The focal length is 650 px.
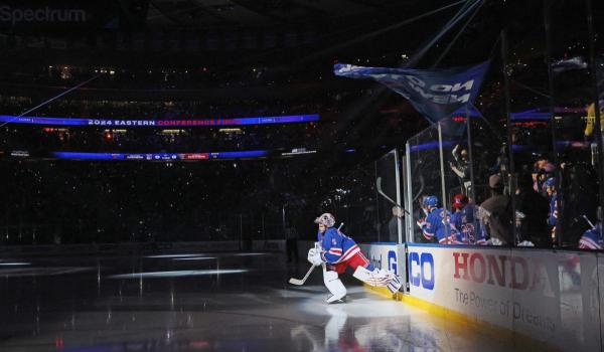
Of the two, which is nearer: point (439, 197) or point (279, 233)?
point (439, 197)

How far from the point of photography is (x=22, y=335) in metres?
8.40

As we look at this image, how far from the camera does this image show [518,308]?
6801 mm

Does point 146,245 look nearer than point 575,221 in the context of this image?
No

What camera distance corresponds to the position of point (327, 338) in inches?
299

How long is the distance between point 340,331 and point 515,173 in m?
2.86

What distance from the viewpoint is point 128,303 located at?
40.3 ft

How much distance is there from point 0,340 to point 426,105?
22.6 ft

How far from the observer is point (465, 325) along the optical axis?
8.16 m

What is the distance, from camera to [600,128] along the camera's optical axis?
5.32 metres

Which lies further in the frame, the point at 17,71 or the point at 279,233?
the point at 17,71

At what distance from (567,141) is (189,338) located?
4.79m

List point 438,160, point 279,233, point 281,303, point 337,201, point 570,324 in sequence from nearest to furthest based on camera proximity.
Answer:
point 570,324, point 438,160, point 281,303, point 337,201, point 279,233

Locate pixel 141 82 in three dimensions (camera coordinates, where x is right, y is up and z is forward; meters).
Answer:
(-12.22, 7.09, 49.44)

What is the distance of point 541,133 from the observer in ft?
24.4

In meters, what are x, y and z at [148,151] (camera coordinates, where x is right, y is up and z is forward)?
(-11.57, 1.86, 48.94)

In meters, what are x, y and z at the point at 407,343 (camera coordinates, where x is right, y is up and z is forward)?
(1.13, -1.80, 6.99)

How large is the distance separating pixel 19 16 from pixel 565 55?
561 cm

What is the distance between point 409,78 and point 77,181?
42.1m

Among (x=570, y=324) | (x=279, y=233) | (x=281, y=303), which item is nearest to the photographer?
(x=570, y=324)

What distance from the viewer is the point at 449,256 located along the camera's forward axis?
907cm

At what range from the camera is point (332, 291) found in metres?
11.4

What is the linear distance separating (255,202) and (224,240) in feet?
12.0
